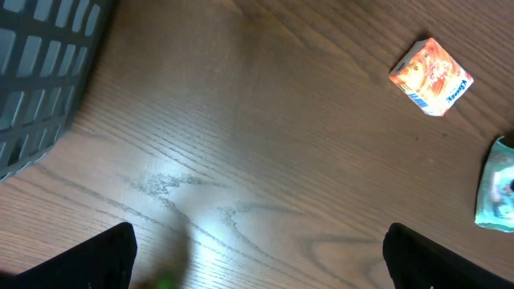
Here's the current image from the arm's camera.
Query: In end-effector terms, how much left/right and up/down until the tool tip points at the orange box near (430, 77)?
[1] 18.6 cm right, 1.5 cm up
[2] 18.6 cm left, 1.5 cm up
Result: 1
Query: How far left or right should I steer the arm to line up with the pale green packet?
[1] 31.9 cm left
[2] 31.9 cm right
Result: 2
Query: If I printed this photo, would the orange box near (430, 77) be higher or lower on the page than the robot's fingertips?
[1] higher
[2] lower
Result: 1
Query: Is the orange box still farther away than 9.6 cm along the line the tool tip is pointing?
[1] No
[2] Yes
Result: 2
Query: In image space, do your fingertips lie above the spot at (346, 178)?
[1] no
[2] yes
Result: 1
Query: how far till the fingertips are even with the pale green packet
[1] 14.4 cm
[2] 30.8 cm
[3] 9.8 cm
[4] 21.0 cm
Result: 4
